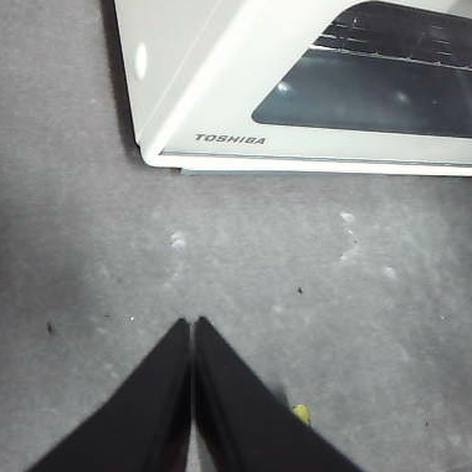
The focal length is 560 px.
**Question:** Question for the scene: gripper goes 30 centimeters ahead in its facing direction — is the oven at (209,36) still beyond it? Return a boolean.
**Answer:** false

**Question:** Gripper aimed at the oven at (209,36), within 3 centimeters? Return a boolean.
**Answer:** false

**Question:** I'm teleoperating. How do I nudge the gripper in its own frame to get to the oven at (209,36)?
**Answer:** 0.5 centimeters right, 5.2 centimeters up and 12.5 centimeters forward

